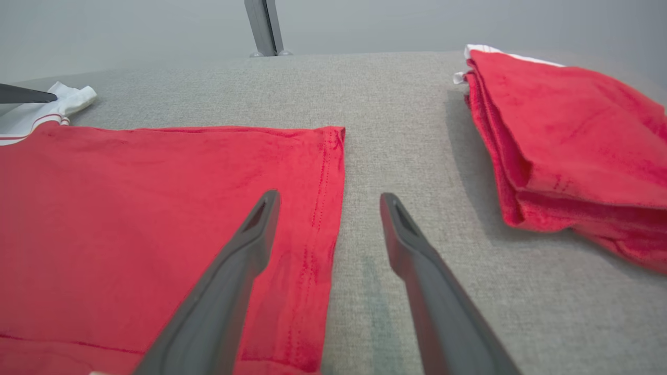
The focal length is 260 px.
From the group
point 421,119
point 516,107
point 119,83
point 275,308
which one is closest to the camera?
point 275,308

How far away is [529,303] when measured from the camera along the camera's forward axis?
13.0cm

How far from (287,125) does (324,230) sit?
4.33 inches

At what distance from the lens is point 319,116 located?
22.8 centimetres

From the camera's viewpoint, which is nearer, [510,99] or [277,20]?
[510,99]

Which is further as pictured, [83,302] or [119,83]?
[119,83]

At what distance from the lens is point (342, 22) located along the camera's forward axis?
1.793ft

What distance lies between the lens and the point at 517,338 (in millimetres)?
122

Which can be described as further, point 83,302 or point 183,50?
point 183,50

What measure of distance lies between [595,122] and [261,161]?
0.715 feet

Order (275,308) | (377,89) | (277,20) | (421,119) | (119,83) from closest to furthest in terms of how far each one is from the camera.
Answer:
(275,308) < (421,119) < (377,89) < (119,83) < (277,20)

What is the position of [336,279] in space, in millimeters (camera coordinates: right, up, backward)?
(2, -52, -141)

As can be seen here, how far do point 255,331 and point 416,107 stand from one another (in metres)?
0.212

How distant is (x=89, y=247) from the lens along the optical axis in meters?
0.157

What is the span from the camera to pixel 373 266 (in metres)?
0.144

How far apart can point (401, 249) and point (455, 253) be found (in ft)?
0.272

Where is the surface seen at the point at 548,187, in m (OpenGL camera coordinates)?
(0.101, -0.001, -0.116)

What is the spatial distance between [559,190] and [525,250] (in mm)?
46

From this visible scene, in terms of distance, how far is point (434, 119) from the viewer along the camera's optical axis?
0.218 meters

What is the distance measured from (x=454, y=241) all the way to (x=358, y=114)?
0.434 ft

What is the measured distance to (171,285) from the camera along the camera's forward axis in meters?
0.142

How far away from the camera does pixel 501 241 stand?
14.9cm

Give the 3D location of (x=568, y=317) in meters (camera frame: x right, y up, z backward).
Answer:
(0.122, -0.069, -0.125)
